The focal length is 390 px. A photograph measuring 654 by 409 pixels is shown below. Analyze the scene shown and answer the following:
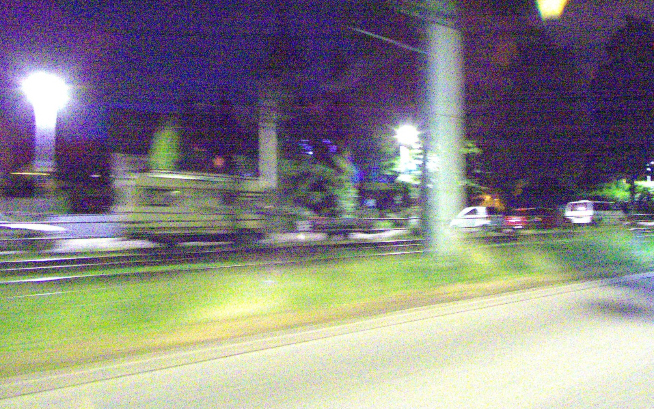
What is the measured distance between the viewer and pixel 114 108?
28.8m

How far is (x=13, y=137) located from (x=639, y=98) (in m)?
44.9

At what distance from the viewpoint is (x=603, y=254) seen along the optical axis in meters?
8.58

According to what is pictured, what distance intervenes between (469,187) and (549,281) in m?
23.0

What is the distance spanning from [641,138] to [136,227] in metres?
32.8

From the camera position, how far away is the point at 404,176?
2583cm

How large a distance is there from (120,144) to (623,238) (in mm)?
29554

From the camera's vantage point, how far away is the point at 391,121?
18260 millimetres

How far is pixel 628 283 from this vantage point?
6668mm

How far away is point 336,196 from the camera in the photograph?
25.3 meters

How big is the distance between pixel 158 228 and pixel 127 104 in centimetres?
2000

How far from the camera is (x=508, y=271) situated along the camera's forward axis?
6830 mm

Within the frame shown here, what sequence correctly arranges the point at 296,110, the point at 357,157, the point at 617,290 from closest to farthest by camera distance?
1. the point at 617,290
2. the point at 296,110
3. the point at 357,157

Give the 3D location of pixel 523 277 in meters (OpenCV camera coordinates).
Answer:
(3.34, 1.18, 6.51)

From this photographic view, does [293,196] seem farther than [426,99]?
Yes

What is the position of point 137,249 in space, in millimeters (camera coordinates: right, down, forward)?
(-5111, 1170, 10694)

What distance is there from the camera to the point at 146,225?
42.7ft

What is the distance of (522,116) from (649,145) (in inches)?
368

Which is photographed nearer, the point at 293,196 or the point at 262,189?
the point at 262,189

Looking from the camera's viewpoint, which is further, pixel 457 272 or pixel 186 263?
pixel 186 263

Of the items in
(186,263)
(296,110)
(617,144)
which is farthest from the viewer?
(617,144)

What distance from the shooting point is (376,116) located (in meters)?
18.4

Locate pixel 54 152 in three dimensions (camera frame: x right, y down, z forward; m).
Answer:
(-41.40, -7.67, 60.58)
